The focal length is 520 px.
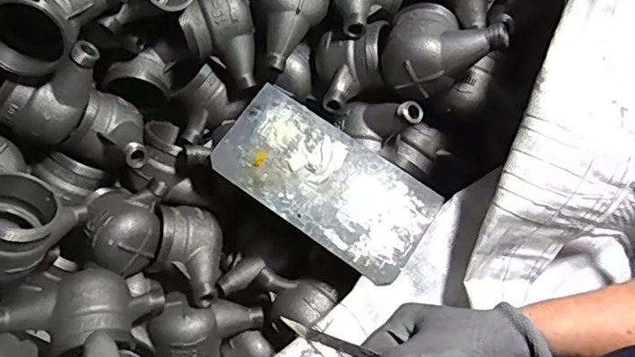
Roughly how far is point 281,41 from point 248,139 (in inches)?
4.58

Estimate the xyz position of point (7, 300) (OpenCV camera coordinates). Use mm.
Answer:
(-307, 120, 503)

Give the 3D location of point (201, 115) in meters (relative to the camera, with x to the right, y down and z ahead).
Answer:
(-0.142, -0.077, 0.626)

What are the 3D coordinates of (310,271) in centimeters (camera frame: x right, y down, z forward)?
(-0.9, 10.7, 61.2)

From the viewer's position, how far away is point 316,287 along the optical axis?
1.982 ft

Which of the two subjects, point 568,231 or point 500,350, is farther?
point 568,231

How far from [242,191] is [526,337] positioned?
31.2 cm

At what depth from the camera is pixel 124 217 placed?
0.556m

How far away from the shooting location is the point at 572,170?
49.3cm

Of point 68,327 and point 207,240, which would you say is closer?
point 68,327

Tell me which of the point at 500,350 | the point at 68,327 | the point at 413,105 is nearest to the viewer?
the point at 500,350

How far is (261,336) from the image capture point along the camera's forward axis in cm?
62.6

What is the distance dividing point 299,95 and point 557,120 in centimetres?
27.9

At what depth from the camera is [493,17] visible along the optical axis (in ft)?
1.924

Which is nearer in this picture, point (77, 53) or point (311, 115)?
point (77, 53)

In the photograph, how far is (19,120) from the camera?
51.7cm

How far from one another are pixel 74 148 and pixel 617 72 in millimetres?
544

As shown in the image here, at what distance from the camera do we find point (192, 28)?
0.565 m

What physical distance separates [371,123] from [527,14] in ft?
0.729

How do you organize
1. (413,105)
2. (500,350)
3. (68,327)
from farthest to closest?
(413,105)
(68,327)
(500,350)

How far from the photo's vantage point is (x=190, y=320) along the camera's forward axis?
567 millimetres

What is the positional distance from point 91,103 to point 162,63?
0.307ft

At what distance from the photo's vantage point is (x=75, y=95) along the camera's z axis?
52.4 centimetres
